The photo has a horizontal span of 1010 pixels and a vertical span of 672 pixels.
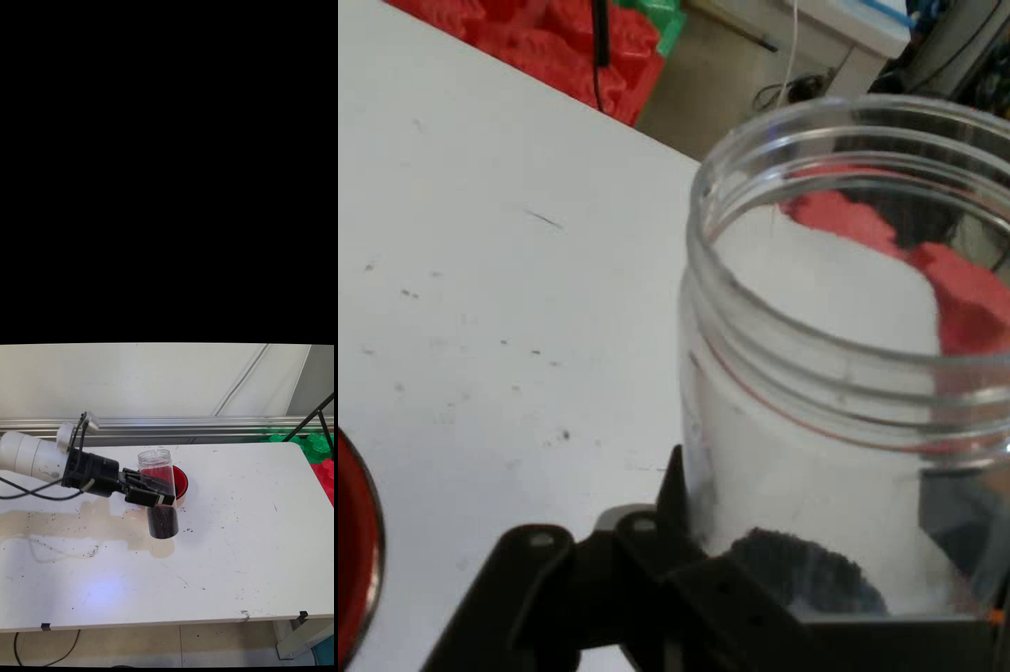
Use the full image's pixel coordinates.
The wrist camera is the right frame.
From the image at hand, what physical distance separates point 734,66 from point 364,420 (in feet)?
6.339

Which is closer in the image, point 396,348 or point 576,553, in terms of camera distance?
point 576,553

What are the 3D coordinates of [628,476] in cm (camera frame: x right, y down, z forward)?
(-2.2, 6.9, 41.4)

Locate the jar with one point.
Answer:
[883, 380]

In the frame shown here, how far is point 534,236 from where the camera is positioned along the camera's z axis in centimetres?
51.5

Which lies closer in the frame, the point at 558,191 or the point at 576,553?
the point at 576,553

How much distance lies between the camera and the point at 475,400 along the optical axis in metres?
0.407

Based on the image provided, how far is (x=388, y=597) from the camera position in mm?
324

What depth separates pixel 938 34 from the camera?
1777mm

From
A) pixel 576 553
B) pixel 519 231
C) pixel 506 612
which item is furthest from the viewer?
pixel 519 231

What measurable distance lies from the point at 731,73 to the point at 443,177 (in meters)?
1.707

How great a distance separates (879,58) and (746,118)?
87.6 cm

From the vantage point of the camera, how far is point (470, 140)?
0.556 metres

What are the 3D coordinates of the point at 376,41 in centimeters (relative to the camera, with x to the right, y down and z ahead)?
(-20.7, -20.6, 59.2)

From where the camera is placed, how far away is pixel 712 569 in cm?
11.5

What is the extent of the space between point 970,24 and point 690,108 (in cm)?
59.1

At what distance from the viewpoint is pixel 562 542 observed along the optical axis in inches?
5.19

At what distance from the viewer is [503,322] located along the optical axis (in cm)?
45.2
